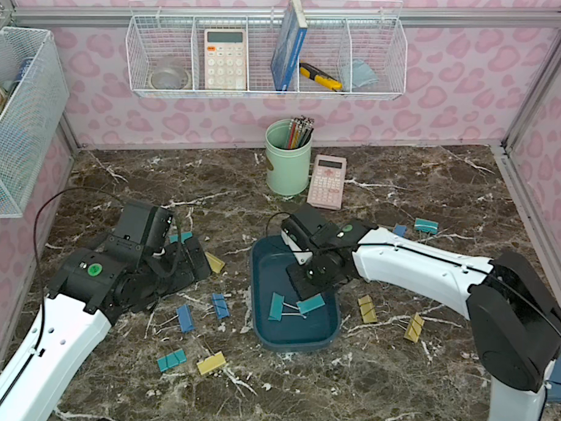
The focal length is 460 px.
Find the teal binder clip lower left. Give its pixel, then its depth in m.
(178, 357), 0.869 m
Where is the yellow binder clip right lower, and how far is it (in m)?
(414, 329), 0.891 m
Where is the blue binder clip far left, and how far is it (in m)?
(184, 313), 0.924 m
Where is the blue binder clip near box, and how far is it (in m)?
(219, 300), 0.939 m
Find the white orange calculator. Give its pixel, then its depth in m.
(223, 50), 0.955 m
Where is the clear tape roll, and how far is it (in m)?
(167, 77), 0.962 m
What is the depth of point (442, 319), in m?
0.924
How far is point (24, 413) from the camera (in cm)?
41.2
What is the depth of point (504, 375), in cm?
51.1
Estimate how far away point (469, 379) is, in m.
0.850
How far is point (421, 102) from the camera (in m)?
1.178
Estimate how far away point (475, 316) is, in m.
0.493
